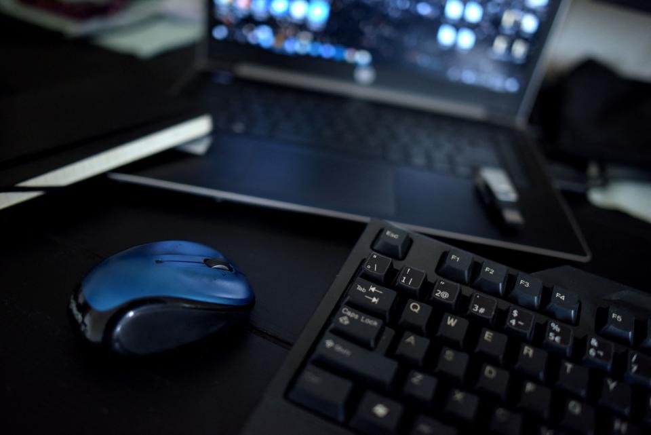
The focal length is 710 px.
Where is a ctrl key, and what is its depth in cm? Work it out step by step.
Position in the image: (322, 393)
Opposite edges: (296, 381), (346, 404)
Apparent size = √((346 − 296)² + (404 − 381)²) = 55 px
Physical size ≈ 2.5 cm
Distance = focal length × physical size / apparent size = 710 × 2.5 / 55 = 32.3 cm
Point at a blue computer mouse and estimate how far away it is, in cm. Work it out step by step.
Position in the image: (159, 297)
Opposite edges: (70, 312), (247, 284)
Apparent size = √((247 − 70)² + (312 − 284)²) = 179 px
Physical size ≈ 8.7 cm
Distance = focal length × physical size / apparent size = 710 × 8.7 / 179 = 34.5 cm
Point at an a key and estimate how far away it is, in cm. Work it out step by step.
Position in the image: (355, 361)
Opposite edges: (317, 346), (395, 376)
Apparent size = √((395 − 317)² + (376 − 346)²) = 84 px
Physical size ≈ 3.9 cm
Distance = focal length × physical size / apparent size = 710 × 3.9 / 84 = 33.0 cm
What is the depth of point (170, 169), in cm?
46.8
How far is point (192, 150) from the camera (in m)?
0.492
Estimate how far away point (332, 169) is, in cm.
49.9
